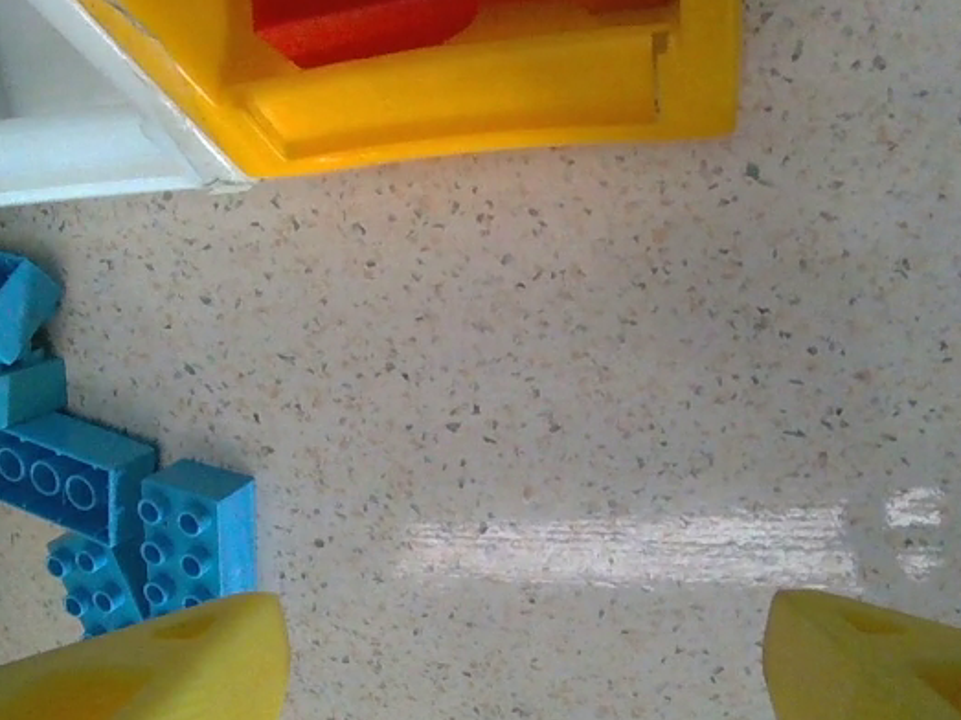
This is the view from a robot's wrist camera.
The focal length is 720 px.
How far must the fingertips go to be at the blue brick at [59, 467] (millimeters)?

223

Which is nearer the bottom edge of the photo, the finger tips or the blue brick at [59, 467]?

the finger tips

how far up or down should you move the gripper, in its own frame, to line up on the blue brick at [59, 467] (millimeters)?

down by 71

